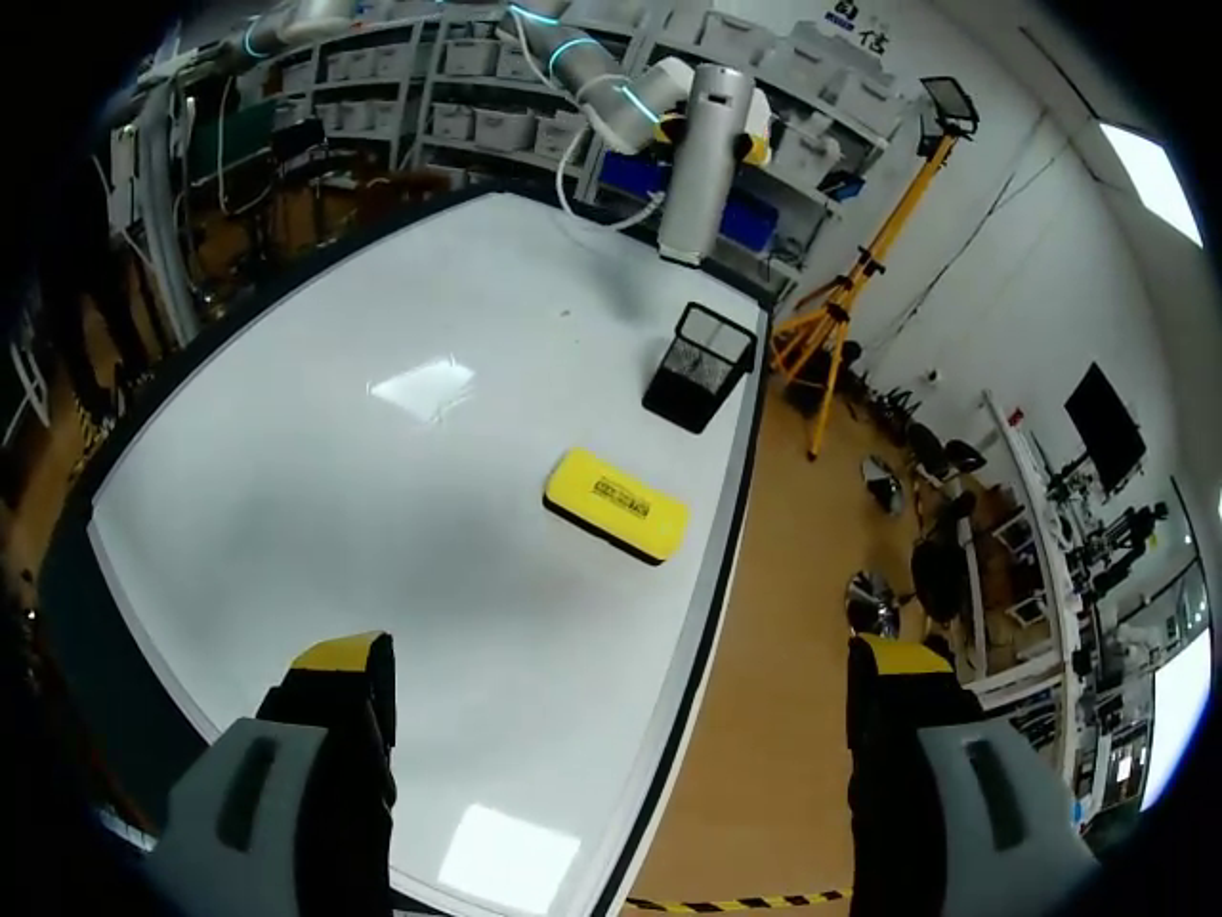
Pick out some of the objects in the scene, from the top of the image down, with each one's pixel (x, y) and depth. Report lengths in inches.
white storage bin: [554, 136], 59.0 in
white storage bin: [806, 153], 47.3 in
yellow tripod: [823, 314], 62.0 in
black mesh pen holder: [707, 356], 13.4 in
yellow whiteboard eraser: [606, 501], 12.1 in

